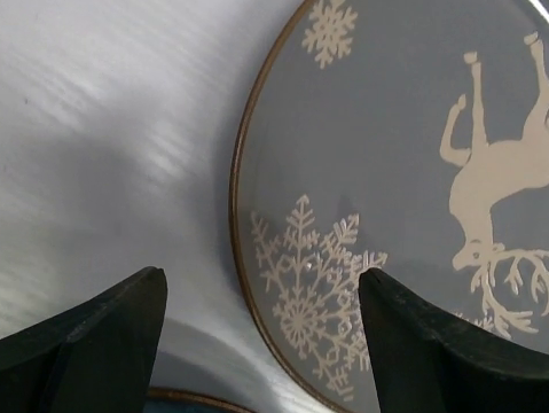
the grey plate @ (448, 172) camera depth = 200 mm
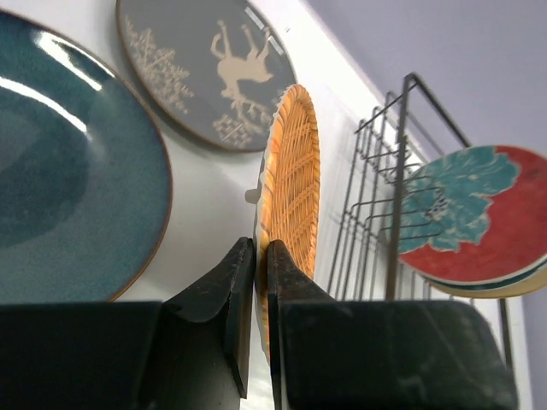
the red-and-teal floral plate @ (475, 213) camera depth = 421 mm
